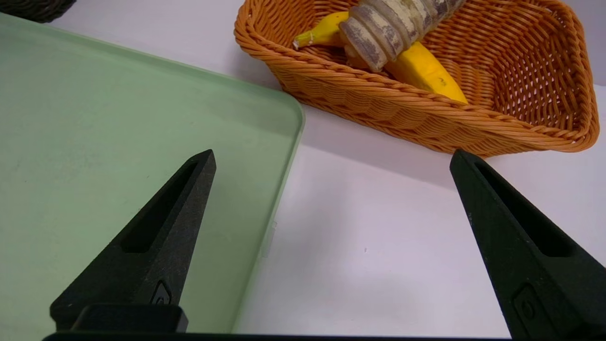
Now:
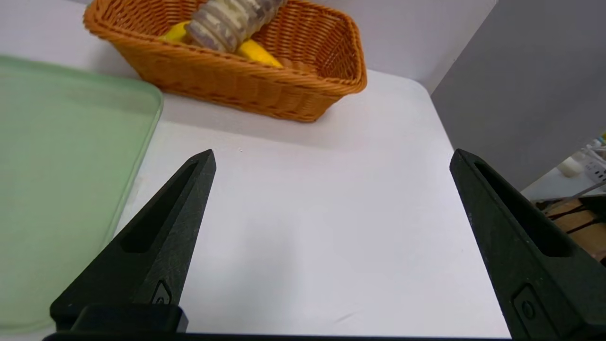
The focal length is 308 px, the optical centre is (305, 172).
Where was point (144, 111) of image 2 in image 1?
[282, 129]
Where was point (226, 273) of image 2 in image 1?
out of view
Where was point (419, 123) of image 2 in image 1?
out of view
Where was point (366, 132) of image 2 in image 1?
[553, 180]
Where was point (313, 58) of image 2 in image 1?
[490, 61]
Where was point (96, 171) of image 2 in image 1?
[231, 208]
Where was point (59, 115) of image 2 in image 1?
[200, 131]
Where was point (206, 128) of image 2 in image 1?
[348, 157]
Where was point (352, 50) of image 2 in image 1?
[573, 69]
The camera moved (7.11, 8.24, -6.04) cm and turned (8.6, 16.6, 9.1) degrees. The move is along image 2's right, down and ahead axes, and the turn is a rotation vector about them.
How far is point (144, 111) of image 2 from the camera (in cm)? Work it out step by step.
Same point in image 1: (282, 129)
Lens distortion: small
With the camera's turn undone = (282, 129) rotated by (-8.6, -16.6, -9.1) degrees = (185, 186)
Disparity in y = 186 - 111 = 75 px
Pixels from centre = 186 - 172 = 14 px
Depth = (focal length * move down - pixels from centre * move ahead) / disparity = (308 * 8.24 - 14 * (-6.04)) / 75 = (2537.92 - (-84.56)) / 75 = 2622.48 / 75 = 35.0 cm
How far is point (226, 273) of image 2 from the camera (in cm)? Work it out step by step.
Same point in image 1: out of view, so can't triangulate
Depth by eye: about 26.0 cm
